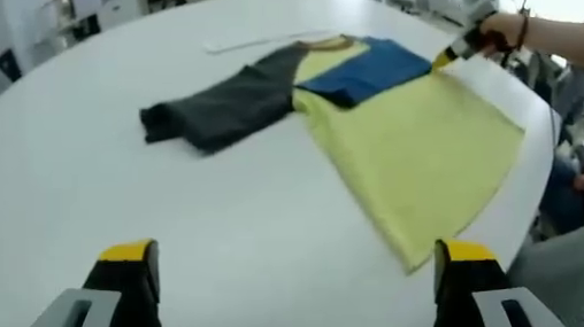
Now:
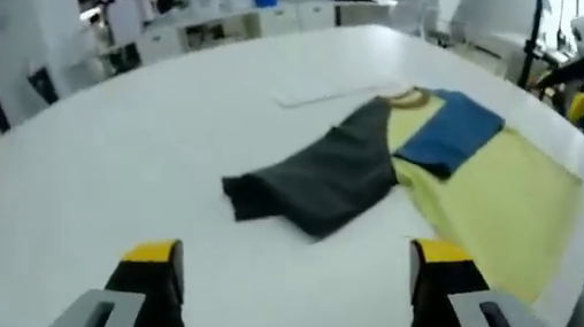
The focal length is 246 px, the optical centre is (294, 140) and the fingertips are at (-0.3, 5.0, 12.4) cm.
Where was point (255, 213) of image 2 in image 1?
[162, 136]
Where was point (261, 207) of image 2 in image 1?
[167, 130]
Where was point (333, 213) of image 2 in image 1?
[221, 131]
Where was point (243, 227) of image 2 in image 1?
[150, 149]
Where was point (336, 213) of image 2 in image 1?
[223, 131]
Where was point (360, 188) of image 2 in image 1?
[252, 111]
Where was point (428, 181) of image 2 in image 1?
[326, 109]
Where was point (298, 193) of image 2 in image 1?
[196, 116]
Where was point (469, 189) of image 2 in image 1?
[373, 119]
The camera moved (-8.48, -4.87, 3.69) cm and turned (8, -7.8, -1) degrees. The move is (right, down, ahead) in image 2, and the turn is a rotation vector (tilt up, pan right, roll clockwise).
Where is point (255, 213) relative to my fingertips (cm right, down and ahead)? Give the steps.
Match in image 1: (162, 136)
Lens distortion: too large to triangulate
Depth ≈ 26.1 cm
Right of the camera ≈ -4.4 cm
Down from the camera ≈ 8.1 cm
Offset = (right, down, depth) - fingertips = (-4.4, 8.1, 26.1) - (-0.3, 5.0, 12.4) = (-4.1, 3.1, 13.7) cm
Between the fingers? no
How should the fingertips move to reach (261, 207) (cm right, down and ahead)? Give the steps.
Match in image 1: (167, 130)
Lens distortion: too large to triangulate
Depth ≈ 26.3 cm
Right of the camera ≈ -3.7 cm
Down from the camera ≈ 7.4 cm
Offset = (right, down, depth) - fingertips = (-3.7, 7.4, 26.3) - (-0.3, 5.0, 12.4) = (-3.4, 2.4, 13.9) cm
Between the fingers? no
